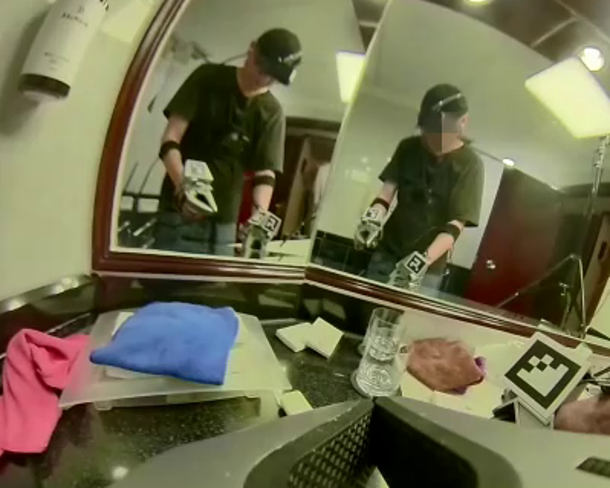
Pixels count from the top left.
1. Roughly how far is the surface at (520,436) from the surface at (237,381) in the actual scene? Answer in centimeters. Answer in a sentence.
Taking depth into account, the surface at (520,436) and the surface at (237,381) are 28.0 cm apart.
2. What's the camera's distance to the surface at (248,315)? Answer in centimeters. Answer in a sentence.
The picture puts the surface at (248,315) at a depth of 42.6 cm.
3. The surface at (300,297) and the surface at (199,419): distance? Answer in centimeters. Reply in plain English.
Straight-line distance, the surface at (300,297) to the surface at (199,419): 32.3 cm.
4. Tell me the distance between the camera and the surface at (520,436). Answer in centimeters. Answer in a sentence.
Relative to the camera, the surface at (520,436) sits at a depth of 3.4 cm.
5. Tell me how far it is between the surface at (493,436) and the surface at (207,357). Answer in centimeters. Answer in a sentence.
The straight-line distance between the surface at (493,436) and the surface at (207,357) is 27.7 cm.
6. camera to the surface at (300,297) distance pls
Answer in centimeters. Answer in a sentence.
Relative to the camera, the surface at (300,297) sits at a depth of 51.4 cm.
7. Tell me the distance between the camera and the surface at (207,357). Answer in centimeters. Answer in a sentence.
The range from the camera to the surface at (207,357) is 24.8 cm.
